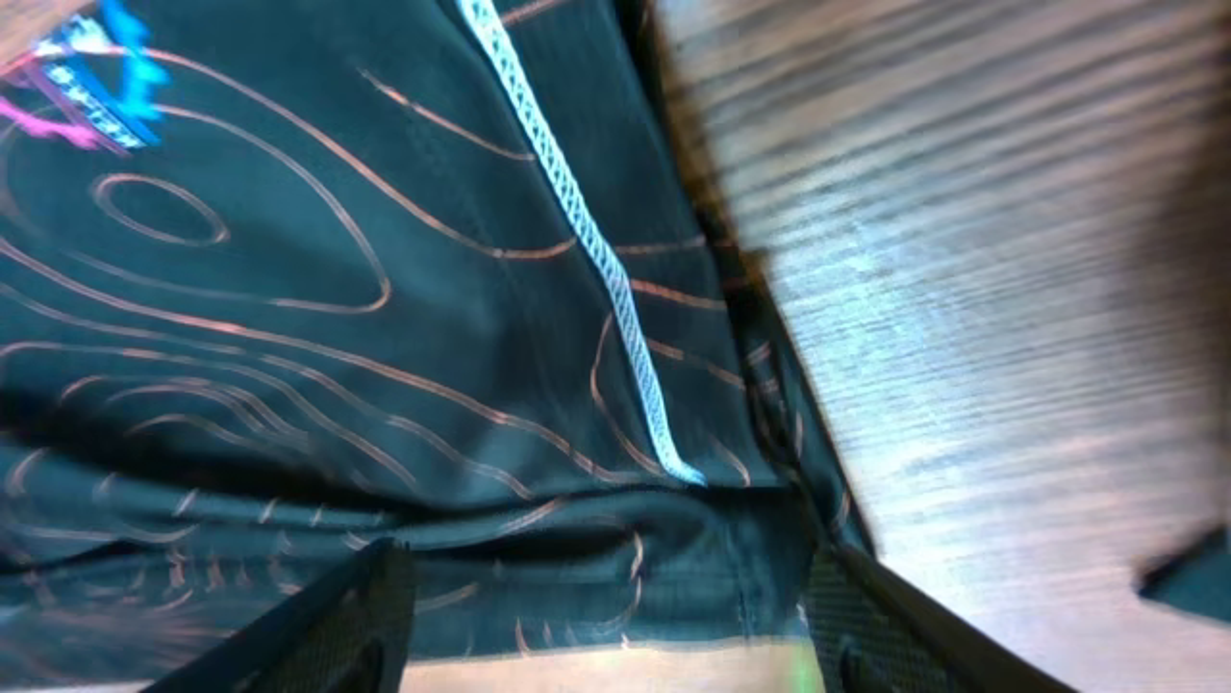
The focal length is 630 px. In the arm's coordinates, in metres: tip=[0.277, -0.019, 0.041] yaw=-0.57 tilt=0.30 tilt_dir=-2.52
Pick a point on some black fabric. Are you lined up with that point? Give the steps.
Black fabric: pixel (314, 364)
Going straight down, the gripper lands at: (632, 396)
Gap right in the picture ≈ -0.075 m
Gap up in the picture ≈ -0.010 m (as if seen from straight overhead; perspective puts the point's pixel above the landing spot)
Picture right, in the arm's axes = (cos(yaw), sin(yaw)) = (cos(-0.57), sin(-0.57)) = (0.842, -0.540)
Picture up, in the arm's axes = (-sin(yaw), cos(yaw)) = (0.540, 0.842)
Move = gap right × picture right + gap up × picture up = -0.075 × (0.842, -0.540) + (-0.010) × (0.540, 0.842) = (-0.069, 0.032) m
Target = tip + move = (0.277, -0.019) + (-0.069, 0.032) = (0.208, 0.013) m
Distance to move = √((-0.069)² + 0.032²) = 0.076 m
Lined up (within 0.02 m)? 0.076 ≥ 0.02, so no
